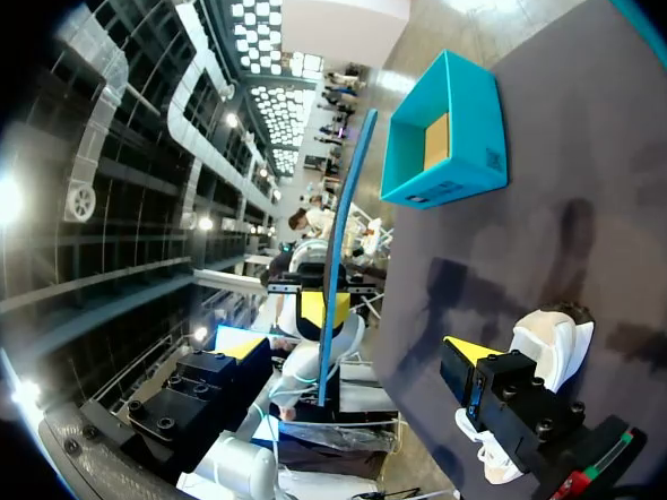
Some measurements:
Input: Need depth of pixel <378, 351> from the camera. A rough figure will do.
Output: It's roughly 0.9 m from the lens.
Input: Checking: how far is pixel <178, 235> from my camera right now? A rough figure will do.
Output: Somewhere near 5.3 m.
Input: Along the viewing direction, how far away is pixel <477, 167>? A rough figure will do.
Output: I'd estimate 0.3 m.
